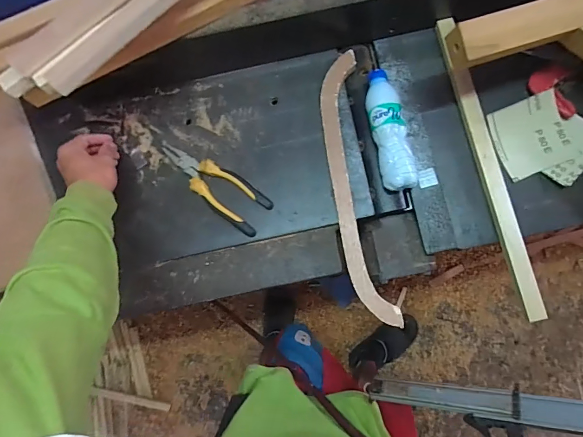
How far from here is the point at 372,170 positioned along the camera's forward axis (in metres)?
0.596

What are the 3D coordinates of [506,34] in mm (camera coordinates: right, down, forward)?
(266, -228, 432)

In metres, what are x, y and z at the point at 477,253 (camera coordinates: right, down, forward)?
(0.676, 0.125, 1.273)

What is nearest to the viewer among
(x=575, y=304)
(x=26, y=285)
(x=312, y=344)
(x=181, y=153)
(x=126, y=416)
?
(x=26, y=285)

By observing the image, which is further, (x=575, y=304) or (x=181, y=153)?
(x=575, y=304)

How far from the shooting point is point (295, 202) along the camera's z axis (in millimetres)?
600

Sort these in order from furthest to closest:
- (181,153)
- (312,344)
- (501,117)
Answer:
(312,344) > (181,153) > (501,117)

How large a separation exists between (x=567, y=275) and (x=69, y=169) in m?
1.498

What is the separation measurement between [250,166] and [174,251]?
18.7cm

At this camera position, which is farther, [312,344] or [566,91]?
[312,344]

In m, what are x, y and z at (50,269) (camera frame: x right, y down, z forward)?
(-0.237, 0.050, 0.390)

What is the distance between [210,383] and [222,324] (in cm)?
22.4

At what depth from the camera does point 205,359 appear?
1424 mm

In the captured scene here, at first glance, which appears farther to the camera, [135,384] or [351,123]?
[135,384]

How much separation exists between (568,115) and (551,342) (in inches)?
41.86

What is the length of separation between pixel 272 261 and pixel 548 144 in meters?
0.473

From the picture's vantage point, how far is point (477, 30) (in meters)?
0.430

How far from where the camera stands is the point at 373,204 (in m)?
0.589

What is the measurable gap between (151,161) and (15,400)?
1.464 ft

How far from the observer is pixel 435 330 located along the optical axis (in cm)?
129.6

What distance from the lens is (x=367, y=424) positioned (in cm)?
52.3

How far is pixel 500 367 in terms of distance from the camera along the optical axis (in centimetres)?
126.3

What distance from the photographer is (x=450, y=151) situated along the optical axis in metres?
0.567
